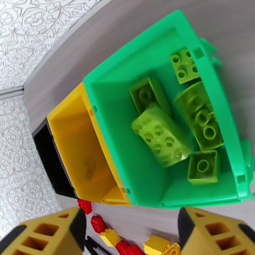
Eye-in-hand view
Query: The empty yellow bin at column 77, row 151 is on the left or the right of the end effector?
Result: It's left for the empty yellow bin at column 77, row 151.
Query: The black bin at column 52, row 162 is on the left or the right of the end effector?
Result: It's left for the black bin at column 52, row 162.
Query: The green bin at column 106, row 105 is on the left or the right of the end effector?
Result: It's left for the green bin at column 106, row 105.
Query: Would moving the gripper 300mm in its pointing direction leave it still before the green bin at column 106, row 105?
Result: No.
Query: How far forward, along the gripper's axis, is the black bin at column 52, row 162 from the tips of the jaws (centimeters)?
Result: Close to 21.5cm.
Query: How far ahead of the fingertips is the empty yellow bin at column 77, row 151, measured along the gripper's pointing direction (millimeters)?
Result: The empty yellow bin at column 77, row 151 is 166mm ahead.
